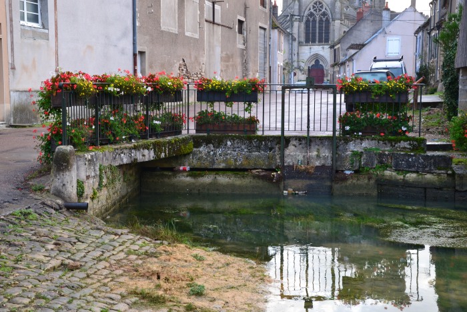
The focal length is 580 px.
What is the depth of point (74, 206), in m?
8.023
